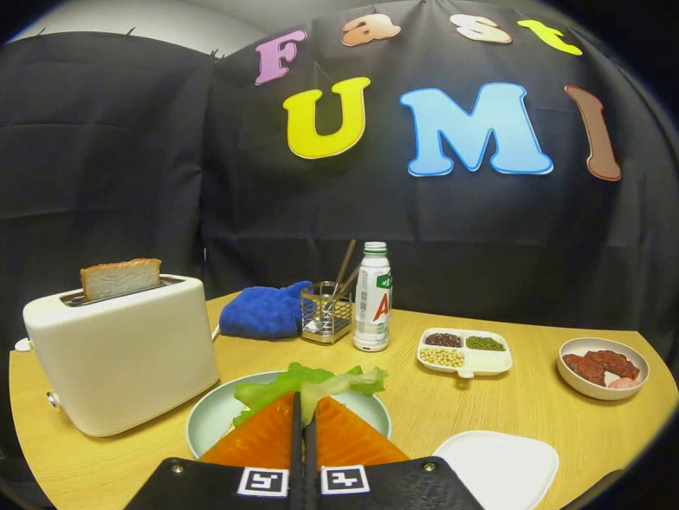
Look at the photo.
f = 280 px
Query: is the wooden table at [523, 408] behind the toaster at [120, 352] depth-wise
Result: yes
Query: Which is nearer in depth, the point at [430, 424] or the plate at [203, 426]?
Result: plate at [203, 426]
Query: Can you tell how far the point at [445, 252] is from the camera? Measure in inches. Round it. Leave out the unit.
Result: 25
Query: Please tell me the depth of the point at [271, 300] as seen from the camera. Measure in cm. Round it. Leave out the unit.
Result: 55
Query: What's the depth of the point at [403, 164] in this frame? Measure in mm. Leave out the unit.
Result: 677
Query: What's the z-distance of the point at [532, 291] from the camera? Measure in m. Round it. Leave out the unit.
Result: 0.56
